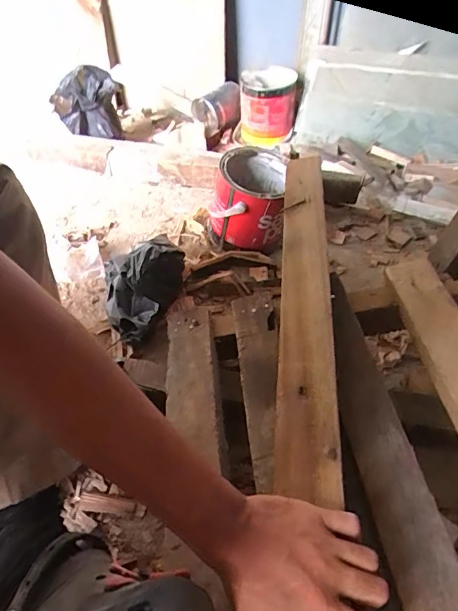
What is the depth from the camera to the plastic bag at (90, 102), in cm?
112.7
